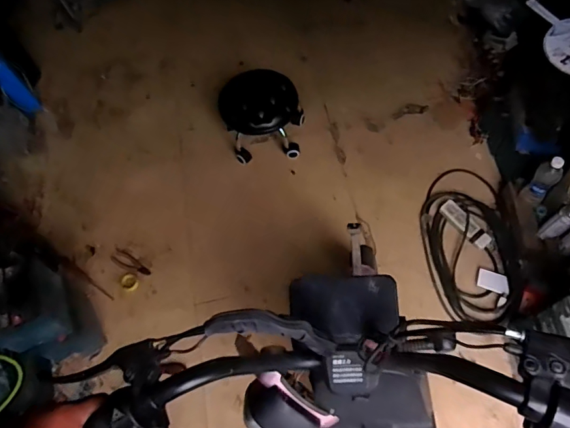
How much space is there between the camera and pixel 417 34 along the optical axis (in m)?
2.092

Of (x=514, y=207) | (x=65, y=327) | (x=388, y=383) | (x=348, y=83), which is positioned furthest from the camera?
(x=348, y=83)

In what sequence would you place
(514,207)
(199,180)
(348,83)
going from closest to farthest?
1. (514,207)
2. (199,180)
3. (348,83)

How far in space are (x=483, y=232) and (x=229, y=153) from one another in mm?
958

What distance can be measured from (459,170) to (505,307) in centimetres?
53.6

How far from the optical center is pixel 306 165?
1750 mm

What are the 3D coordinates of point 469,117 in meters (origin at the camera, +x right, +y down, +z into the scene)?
(0.743, -0.391, 1.816)

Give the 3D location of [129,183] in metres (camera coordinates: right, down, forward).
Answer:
(-0.554, -0.111, 1.661)

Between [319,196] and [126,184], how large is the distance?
2.275 feet

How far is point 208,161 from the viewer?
1.791 m

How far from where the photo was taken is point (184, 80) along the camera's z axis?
2.052 meters

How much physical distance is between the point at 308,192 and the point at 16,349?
3.305 feet

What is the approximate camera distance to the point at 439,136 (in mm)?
1785

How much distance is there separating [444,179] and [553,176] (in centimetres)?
42.0

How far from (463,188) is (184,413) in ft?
3.925

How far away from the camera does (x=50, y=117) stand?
187.5 cm

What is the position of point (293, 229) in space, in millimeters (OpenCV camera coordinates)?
(29, 51, 1594)

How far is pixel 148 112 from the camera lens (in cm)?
200.0

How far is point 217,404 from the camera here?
53.72 inches

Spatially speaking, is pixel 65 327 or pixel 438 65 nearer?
pixel 65 327

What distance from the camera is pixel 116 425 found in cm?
47.4

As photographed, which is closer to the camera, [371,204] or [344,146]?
[371,204]

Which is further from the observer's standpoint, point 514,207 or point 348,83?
point 348,83
